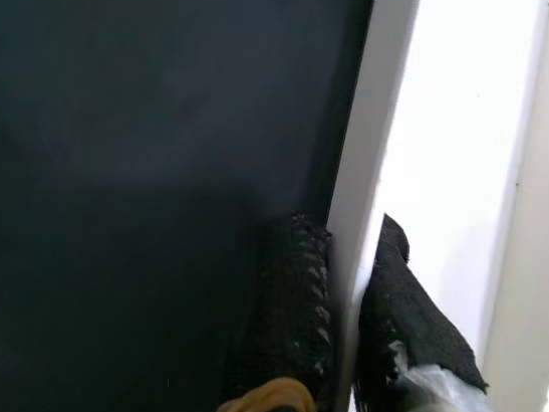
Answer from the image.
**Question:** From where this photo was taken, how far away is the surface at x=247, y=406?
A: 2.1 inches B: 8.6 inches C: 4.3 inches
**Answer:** A

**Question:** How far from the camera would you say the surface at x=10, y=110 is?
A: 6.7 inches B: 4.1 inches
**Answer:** B

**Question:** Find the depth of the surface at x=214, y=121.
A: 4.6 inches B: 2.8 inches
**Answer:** A

